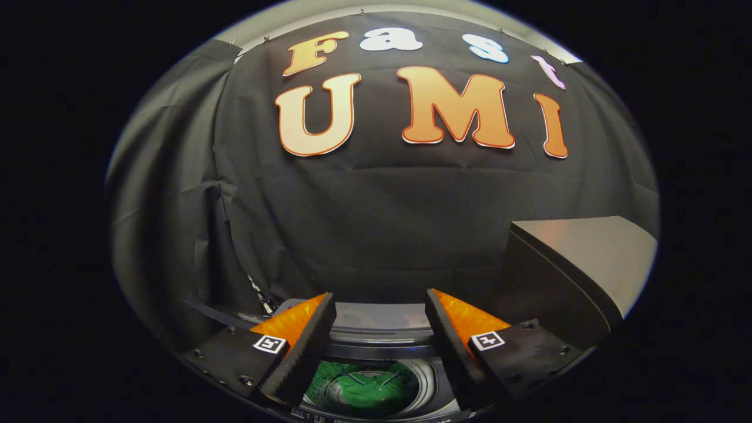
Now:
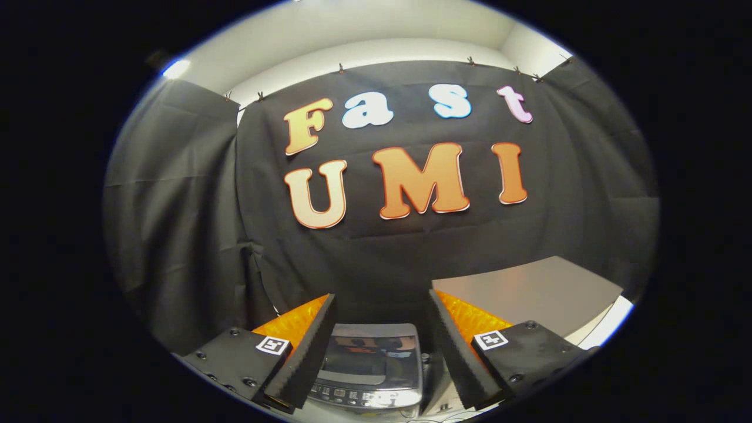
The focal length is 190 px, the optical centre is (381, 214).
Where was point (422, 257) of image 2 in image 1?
[454, 204]
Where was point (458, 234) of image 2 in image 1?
[500, 178]
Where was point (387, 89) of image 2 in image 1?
[415, 27]
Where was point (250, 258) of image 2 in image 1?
[218, 202]
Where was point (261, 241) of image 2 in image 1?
[234, 179]
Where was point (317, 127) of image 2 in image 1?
[327, 50]
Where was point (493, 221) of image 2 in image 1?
[537, 172]
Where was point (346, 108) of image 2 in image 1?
[366, 36]
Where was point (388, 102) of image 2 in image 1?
[416, 36]
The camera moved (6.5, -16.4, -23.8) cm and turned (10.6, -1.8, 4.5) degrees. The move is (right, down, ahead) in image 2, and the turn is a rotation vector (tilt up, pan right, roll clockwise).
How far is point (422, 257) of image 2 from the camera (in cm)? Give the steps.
Match in image 1: (454, 204)
Lens distortion: too large to triangulate
Estimated depth ≈ 78.3 cm
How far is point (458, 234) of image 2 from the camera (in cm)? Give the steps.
Match in image 1: (500, 178)
Lens distortion: too large to triangulate
Estimated depth ≈ 75.7 cm
